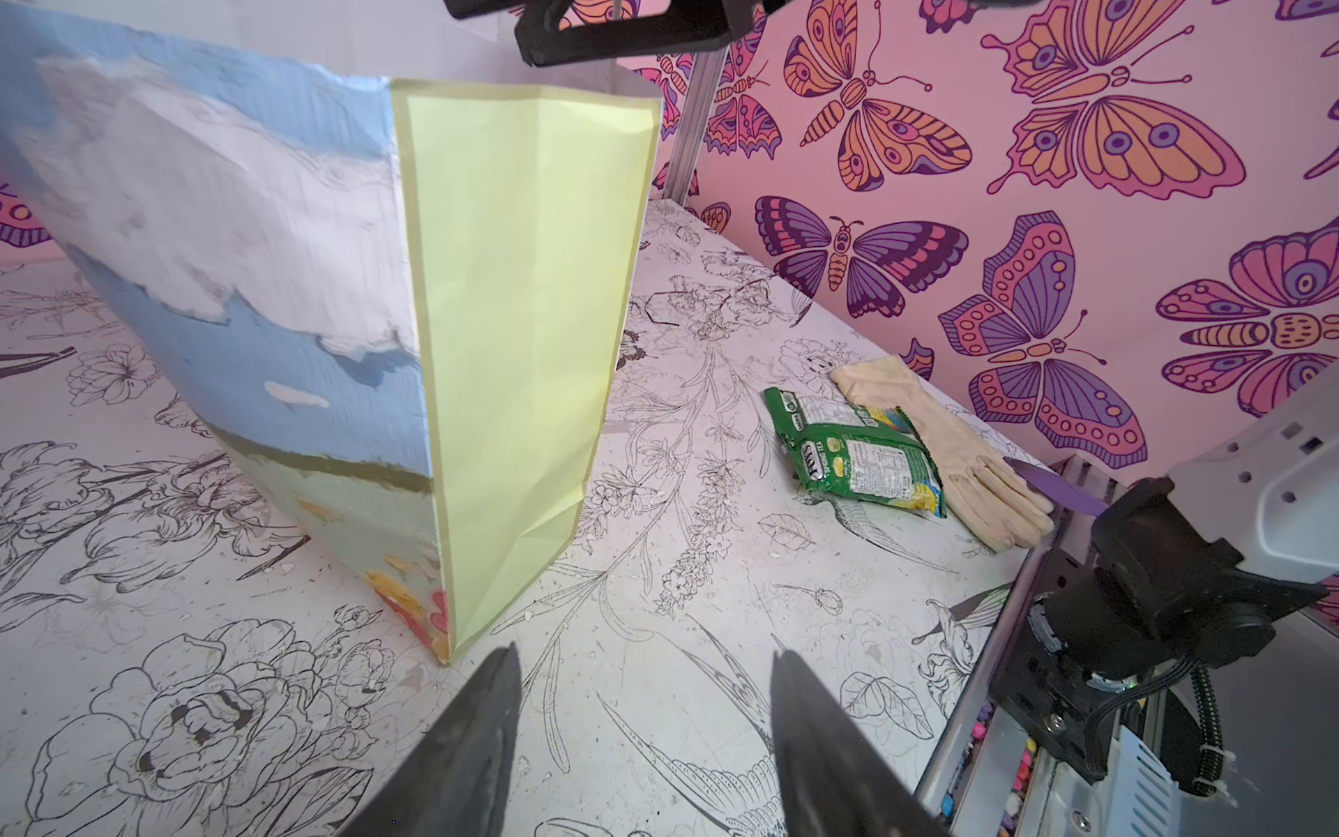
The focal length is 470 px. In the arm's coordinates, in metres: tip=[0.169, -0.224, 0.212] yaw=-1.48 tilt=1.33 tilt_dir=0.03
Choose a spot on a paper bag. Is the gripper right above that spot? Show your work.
Paper bag: pixel (522, 290)
Going straight down, the gripper lands: below the image
Offset right in the image ≈ -0.047 m
Offset up in the image ≈ 0.112 m
Image right, in the arm's axes = (cos(yaw), sin(yaw)) = (cos(-1.48), sin(-1.48)) = (0.091, -0.996)
Image up, in the arm's axes = (-sin(yaw), cos(yaw)) = (0.996, 0.091)
Move = offset right · image right + offset up · image up = -0.047 · (0.091, -0.996) + 0.112 · (0.996, 0.091) = (0.107, 0.057) m
Goal = tip + move = (0.169, -0.224) + (0.107, 0.057) = (0.276, -0.167) m
Length of the move = √(0.107² + 0.057²) = 0.121 m
Lined up (within 0.02 m)? 0.121 ≥ 0.02, so no
